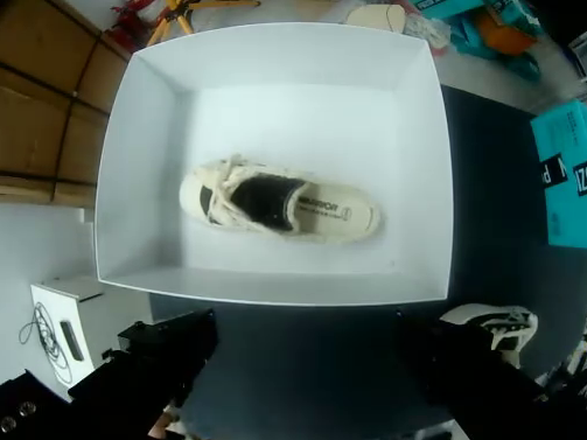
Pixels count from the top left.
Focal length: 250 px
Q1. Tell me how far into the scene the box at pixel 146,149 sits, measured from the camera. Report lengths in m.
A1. 0.302

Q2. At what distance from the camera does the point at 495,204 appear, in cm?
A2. 33.1

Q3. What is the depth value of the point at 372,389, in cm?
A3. 33.3

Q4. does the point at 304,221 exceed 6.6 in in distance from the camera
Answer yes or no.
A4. yes

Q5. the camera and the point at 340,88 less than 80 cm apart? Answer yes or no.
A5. yes

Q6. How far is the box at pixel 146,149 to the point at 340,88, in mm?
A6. 308

